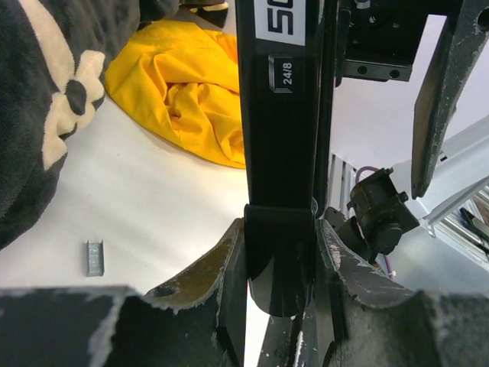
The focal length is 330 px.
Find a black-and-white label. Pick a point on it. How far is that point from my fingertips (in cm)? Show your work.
Where the fingertips would meet: at (283, 225), depth: about 14.9 cm
Black-and-white label: at (280, 17), depth: about 9.2 cm
Ahead = object depth - fingertip depth = 9.2 - 14.9 = -5.7 cm
Right of the fingertips: about 0.0 cm
Down from the fingertips: about -6.5 cm
Straight-line distance = sqrt(ahead^2 + right^2 + down^2) = sqrt((-5.7)^2 + 0.0^2 + (-6.5)^2) = 8.6 cm
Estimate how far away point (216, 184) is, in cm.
47.4
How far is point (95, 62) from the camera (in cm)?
32.6
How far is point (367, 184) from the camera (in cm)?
44.4
